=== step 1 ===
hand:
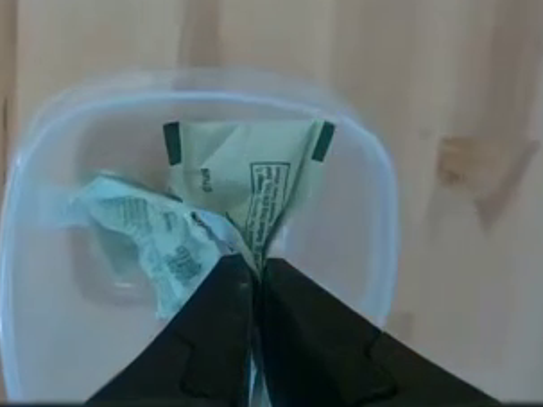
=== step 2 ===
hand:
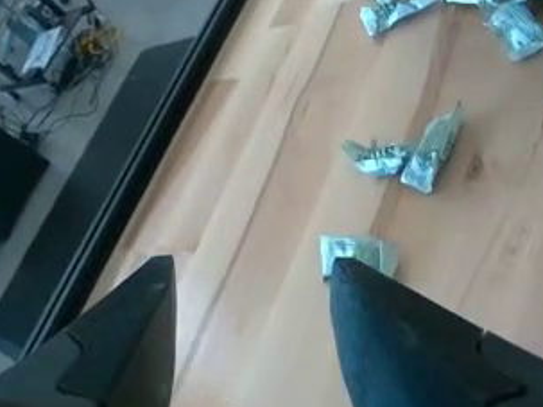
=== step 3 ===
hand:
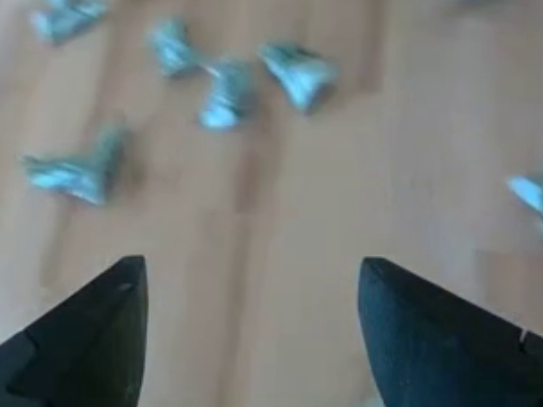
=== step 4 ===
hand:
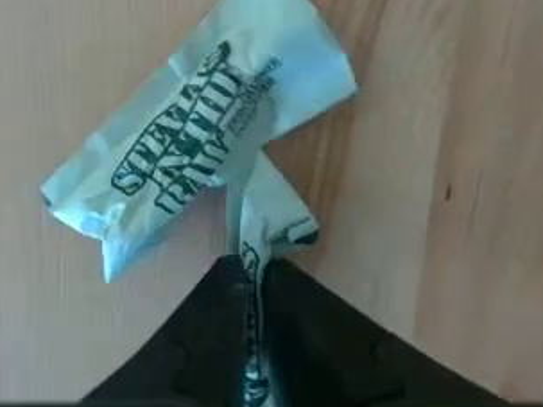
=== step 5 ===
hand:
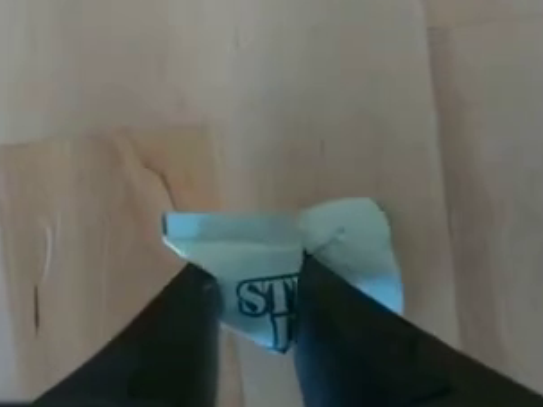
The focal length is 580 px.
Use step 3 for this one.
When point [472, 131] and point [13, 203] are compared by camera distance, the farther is point [13, 203].
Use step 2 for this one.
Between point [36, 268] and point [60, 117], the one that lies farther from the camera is point [60, 117].
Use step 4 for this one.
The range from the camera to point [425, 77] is 11.2 cm.
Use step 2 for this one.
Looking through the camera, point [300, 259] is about 35.4 cm away.
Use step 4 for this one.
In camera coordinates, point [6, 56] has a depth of 9.9 cm.
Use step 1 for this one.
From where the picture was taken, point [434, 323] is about 21.6 cm away.
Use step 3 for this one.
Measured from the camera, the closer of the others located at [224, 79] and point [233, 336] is point [233, 336].
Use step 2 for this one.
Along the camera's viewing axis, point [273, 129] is 43.3 cm out.
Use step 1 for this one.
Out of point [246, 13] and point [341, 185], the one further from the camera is point [341, 185].
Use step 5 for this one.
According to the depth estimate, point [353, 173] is 11.6 cm from the camera.
